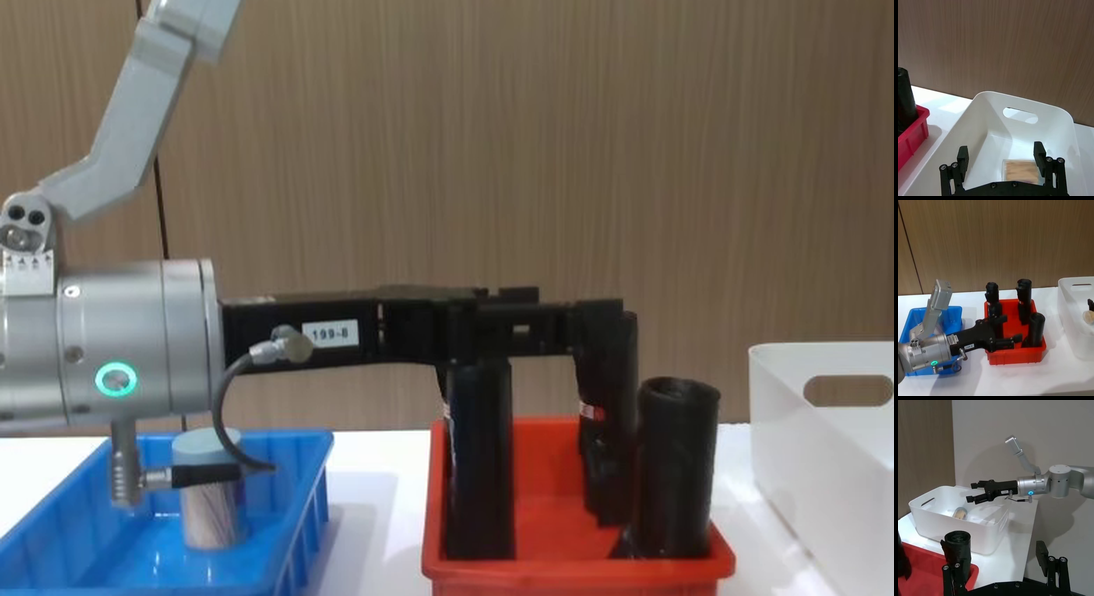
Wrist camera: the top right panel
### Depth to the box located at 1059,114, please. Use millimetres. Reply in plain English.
The depth of the box located at 1059,114 is 321 millimetres.

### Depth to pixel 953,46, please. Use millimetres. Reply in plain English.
The depth of pixel 953,46 is 434 millimetres.

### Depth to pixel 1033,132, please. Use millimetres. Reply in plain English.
The depth of pixel 1033,132 is 363 millimetres.

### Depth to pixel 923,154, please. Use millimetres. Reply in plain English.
The depth of pixel 923,154 is 338 millimetres.

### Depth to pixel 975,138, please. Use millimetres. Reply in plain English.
The depth of pixel 975,138 is 354 millimetres.

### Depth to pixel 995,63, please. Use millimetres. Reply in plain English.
The depth of pixel 995,63 is 430 millimetres.

